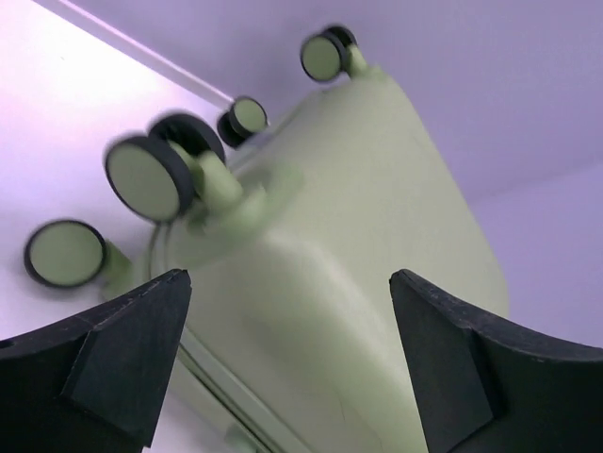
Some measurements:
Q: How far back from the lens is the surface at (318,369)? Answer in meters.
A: 0.229m
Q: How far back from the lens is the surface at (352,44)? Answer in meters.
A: 0.407m
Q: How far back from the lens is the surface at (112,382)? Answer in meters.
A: 0.088m
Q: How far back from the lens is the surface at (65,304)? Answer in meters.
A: 0.310m
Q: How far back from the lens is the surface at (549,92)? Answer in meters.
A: 0.573m
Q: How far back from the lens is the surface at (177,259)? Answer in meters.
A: 0.238m
